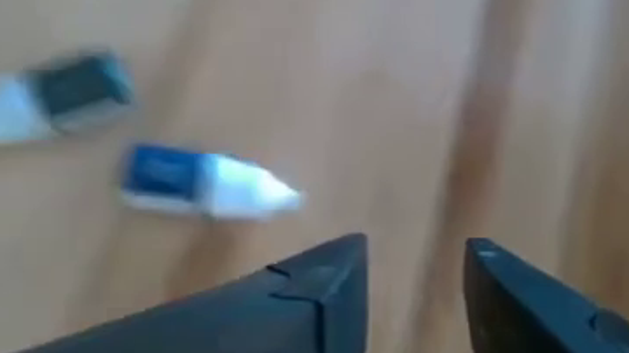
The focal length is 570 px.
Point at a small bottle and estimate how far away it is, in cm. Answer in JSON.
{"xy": [189, 184], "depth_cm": 15.5}
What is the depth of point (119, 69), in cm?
17.6
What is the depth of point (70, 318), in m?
0.157
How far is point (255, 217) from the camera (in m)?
0.172
